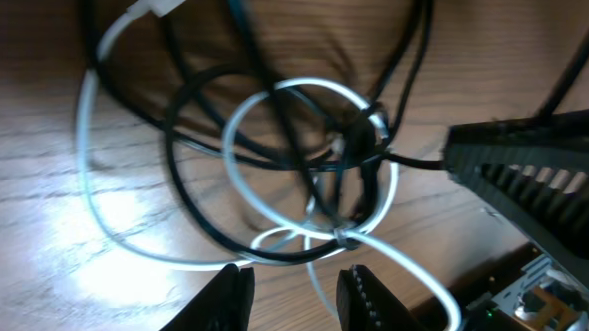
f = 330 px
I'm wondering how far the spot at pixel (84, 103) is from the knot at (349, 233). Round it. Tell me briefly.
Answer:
Approximately 15 cm.
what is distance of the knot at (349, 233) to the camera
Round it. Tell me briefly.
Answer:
About 20 cm from the camera.
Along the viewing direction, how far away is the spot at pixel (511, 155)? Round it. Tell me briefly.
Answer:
About 12 cm from the camera.
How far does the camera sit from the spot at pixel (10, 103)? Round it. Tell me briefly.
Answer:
Roughly 11 cm from the viewpoint.
